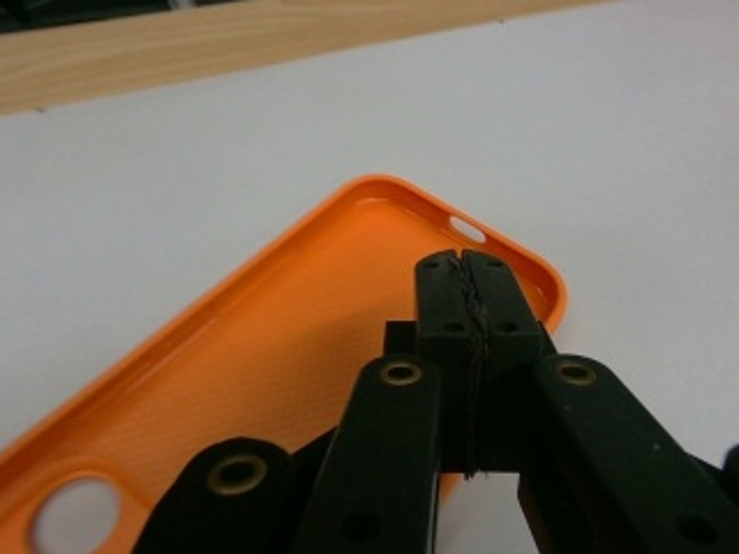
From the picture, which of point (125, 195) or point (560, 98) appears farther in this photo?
point (560, 98)

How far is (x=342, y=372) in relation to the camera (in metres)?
0.13

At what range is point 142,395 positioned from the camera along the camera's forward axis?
0.12m

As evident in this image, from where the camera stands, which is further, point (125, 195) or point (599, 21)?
point (599, 21)

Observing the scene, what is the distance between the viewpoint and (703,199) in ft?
0.55

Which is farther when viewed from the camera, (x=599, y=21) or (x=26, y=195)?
(x=599, y=21)

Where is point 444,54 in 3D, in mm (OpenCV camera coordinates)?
(33, -98, 219)

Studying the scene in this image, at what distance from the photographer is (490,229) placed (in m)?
0.15

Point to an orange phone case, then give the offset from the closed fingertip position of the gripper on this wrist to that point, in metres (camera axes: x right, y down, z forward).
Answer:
[289,322], offset (-0.040, 0.004, 0.023)

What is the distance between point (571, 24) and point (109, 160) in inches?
8.50

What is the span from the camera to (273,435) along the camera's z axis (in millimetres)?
118

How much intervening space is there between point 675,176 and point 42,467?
20.8cm

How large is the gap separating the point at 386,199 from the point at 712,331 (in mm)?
104

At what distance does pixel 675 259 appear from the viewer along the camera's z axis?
0.498ft

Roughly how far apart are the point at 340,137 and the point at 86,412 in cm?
11.7

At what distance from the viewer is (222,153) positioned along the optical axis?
0.577ft

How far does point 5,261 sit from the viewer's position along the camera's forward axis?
0.480 feet

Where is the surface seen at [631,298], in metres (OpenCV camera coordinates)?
(0.078, 0.007, 0.143)
